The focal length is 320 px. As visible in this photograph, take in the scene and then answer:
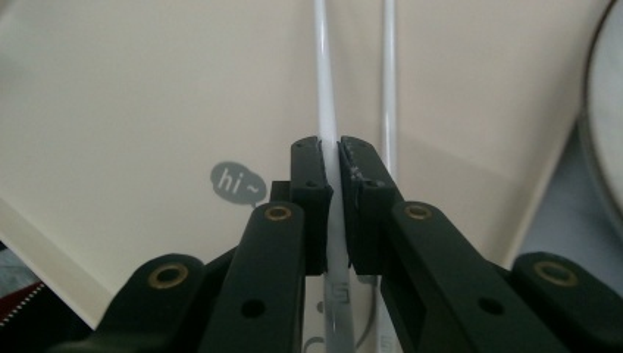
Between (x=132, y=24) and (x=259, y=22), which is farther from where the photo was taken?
(x=132, y=24)

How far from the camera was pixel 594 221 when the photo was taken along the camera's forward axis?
0.352 ft

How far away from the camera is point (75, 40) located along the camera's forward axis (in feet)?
0.72

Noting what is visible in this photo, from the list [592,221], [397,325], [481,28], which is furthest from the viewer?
[481,28]

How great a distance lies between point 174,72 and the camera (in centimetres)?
18.4

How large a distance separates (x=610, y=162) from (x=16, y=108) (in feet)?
1.03

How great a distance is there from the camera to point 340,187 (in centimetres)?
10.0

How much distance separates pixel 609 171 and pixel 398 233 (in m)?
0.07

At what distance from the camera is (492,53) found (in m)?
0.13

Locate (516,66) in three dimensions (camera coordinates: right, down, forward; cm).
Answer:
(8.4, -4.5, 12.9)

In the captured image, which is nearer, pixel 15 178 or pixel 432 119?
pixel 432 119

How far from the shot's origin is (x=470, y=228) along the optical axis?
0.380 ft

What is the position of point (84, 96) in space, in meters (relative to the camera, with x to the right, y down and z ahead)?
(-0.143, -0.050, 0.200)

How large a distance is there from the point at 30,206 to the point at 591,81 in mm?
269

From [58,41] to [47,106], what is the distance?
0.05 m

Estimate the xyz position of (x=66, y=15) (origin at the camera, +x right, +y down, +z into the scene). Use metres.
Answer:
(-0.178, -0.117, 0.232)

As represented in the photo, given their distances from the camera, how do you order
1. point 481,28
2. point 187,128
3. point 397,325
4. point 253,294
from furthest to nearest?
1. point 187,128
2. point 481,28
3. point 397,325
4. point 253,294

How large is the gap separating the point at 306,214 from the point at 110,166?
0.475 ft

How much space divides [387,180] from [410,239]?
0.02m

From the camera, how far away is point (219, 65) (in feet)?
0.58

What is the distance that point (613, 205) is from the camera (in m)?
0.09

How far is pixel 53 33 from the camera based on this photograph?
229 millimetres

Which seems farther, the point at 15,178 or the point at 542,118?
the point at 15,178
